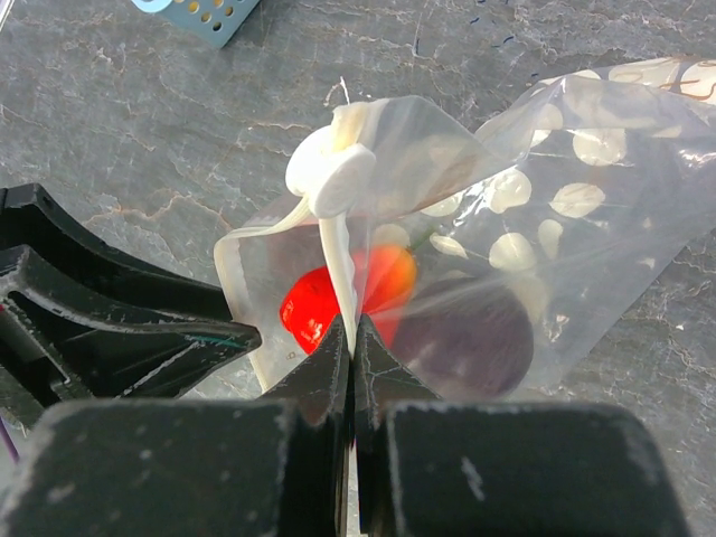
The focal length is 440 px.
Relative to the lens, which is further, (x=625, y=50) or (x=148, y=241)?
(x=148, y=241)

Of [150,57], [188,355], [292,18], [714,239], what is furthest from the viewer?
[150,57]

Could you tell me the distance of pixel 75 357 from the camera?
0.178m

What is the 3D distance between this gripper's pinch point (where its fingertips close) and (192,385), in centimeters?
12.1

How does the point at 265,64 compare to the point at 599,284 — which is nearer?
the point at 599,284

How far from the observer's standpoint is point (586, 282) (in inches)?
11.45

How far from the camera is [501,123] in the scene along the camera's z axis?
0.997 ft

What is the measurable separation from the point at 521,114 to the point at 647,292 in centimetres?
14.5

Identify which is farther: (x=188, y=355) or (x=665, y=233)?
(x=665, y=233)

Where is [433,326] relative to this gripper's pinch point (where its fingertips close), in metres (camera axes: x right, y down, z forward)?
(0.046, 0.016, 0.103)

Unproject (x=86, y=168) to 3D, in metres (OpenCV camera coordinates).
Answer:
(-0.260, -0.097, 0.415)

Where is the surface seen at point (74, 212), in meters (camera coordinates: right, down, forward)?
(-0.276, -0.056, 0.421)

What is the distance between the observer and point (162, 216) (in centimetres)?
39.2

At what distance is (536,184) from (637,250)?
0.078 metres

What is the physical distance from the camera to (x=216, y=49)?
0.369 metres

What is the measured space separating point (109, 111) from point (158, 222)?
0.386 feet

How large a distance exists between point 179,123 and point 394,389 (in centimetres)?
37.2

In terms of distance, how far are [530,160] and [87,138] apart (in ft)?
1.301

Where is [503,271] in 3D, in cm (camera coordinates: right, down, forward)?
(9.5, 0.1, 28.3)

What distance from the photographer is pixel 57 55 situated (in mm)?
419

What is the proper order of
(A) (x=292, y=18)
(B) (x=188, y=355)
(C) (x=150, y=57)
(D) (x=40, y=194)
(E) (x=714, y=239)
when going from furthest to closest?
(C) (x=150, y=57) > (A) (x=292, y=18) > (E) (x=714, y=239) > (B) (x=188, y=355) > (D) (x=40, y=194)

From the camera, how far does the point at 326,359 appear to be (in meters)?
0.102

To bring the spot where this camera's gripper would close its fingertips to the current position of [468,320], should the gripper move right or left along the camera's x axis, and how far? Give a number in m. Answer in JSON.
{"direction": "right", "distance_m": 0.067}

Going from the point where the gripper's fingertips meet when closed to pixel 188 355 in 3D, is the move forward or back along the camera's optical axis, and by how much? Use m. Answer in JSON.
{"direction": "forward", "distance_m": 0.065}

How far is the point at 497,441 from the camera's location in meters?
0.033

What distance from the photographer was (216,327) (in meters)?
0.217

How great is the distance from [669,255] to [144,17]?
0.462m
